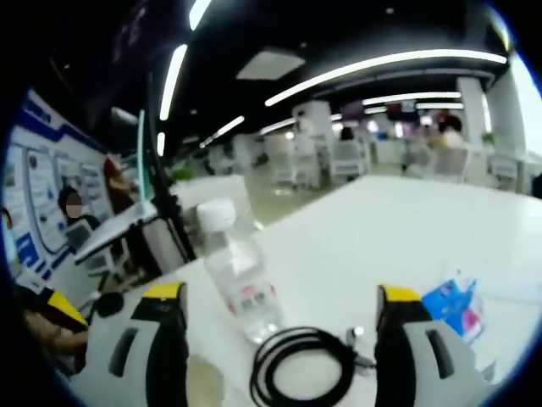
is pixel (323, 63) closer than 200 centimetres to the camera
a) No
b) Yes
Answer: a
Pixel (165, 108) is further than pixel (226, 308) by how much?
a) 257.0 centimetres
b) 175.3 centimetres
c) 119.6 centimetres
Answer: a
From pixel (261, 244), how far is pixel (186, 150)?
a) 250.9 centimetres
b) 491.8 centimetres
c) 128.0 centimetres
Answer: b
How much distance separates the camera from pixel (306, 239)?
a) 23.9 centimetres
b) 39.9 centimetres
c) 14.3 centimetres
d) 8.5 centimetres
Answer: b
